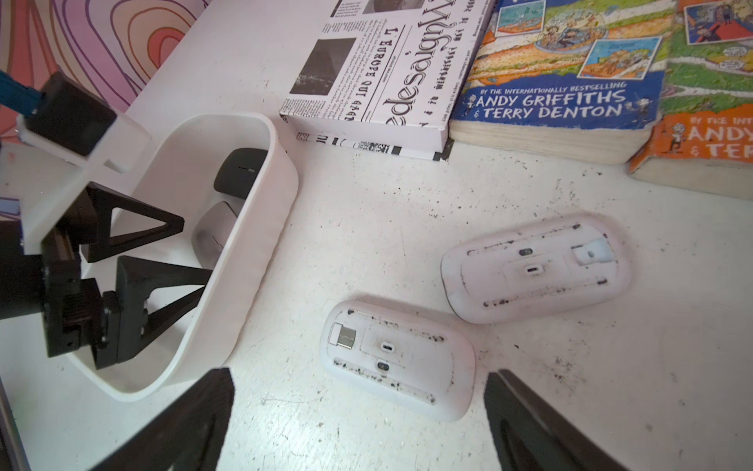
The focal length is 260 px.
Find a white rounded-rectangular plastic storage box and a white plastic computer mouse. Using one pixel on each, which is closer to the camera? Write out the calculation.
White rounded-rectangular plastic storage box: at (191, 349), depth ≈ 20.2 cm
White plastic computer mouse: at (395, 354), depth ≈ 18.1 cm
Comparison: 18.1 < 20.2
Closer: white plastic computer mouse
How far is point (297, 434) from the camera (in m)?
0.207
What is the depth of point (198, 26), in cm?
53.6
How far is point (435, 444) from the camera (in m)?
0.178
